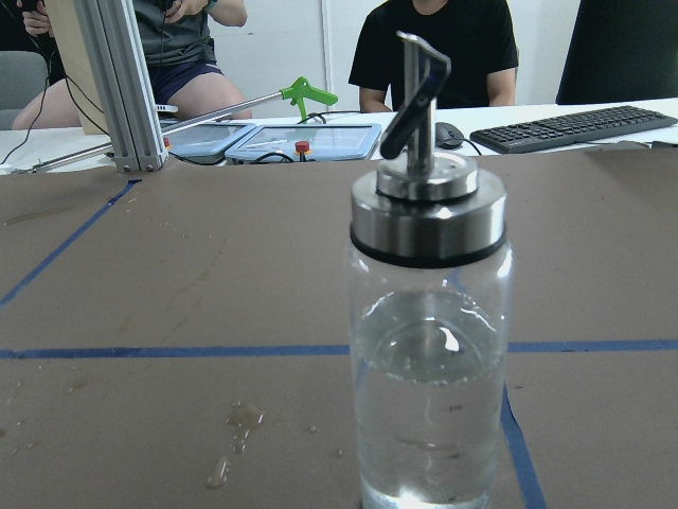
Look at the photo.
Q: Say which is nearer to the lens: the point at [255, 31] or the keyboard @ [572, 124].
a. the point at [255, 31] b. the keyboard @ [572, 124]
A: b. the keyboard @ [572, 124]
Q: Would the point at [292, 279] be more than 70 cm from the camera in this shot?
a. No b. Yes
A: a. No
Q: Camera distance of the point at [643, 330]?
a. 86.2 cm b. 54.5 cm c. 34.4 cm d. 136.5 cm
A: c. 34.4 cm
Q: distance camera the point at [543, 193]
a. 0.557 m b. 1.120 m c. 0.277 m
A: a. 0.557 m
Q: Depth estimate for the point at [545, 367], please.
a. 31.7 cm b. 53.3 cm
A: a. 31.7 cm
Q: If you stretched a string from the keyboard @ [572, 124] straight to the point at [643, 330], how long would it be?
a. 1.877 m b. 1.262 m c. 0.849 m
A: c. 0.849 m
